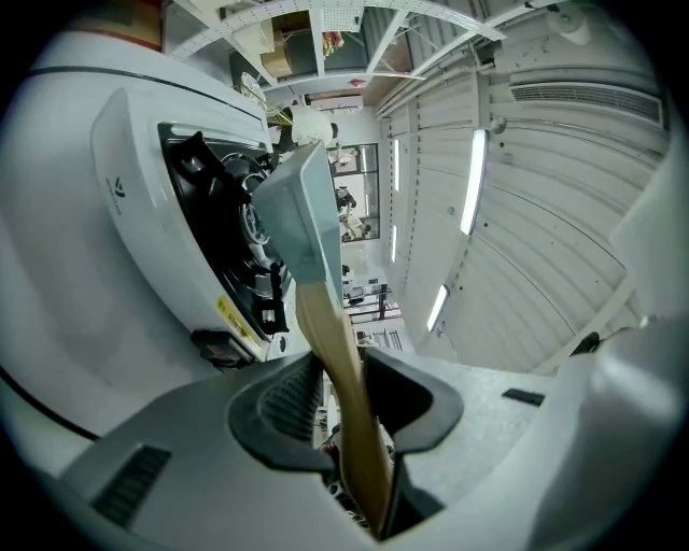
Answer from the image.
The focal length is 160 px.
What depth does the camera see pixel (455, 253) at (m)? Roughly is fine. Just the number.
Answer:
2.3
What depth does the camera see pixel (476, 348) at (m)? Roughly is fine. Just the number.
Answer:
2.1
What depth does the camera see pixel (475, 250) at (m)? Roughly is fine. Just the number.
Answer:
2.0
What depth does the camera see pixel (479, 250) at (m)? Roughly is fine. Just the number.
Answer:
2.0
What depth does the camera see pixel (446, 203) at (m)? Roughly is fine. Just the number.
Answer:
2.6
